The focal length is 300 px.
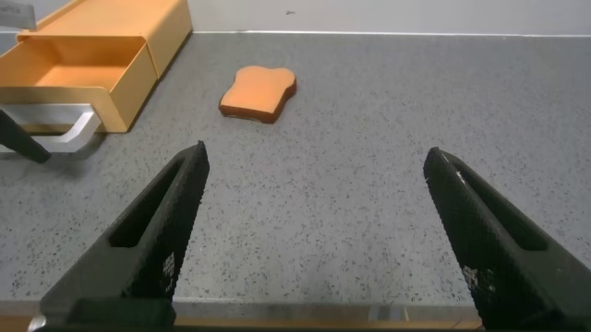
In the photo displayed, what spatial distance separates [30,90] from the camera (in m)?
0.348

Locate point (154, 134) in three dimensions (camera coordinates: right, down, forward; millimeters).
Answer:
(-185, -47, 399)

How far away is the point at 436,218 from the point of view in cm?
30.5

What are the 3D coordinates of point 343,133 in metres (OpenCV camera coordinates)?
(0.067, -0.048, 0.400)

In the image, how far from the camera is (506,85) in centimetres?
48.7

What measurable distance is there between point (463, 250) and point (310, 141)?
30.0 cm

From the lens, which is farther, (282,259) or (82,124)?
(82,124)

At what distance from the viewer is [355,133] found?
1.311 feet

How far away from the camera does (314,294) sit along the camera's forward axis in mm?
251

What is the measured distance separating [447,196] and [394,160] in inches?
10.49

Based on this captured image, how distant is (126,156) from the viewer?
371 mm

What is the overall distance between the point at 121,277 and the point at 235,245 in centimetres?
22.3

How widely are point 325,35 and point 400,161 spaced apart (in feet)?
1.264

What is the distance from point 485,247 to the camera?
0.084 m

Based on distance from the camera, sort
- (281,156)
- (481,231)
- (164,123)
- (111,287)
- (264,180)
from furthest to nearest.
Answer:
(164,123), (281,156), (264,180), (481,231), (111,287)

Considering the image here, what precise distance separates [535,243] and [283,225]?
9.31 inches

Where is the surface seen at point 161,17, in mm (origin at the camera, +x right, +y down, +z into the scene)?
(-225, -260, 507)

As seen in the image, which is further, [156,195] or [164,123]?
[164,123]

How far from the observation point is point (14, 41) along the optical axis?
0.612m

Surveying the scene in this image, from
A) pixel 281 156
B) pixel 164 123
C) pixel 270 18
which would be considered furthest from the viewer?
pixel 270 18

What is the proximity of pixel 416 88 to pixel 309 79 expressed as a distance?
0.567ft

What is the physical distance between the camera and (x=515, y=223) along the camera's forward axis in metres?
0.083

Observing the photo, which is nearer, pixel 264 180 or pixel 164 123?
pixel 264 180
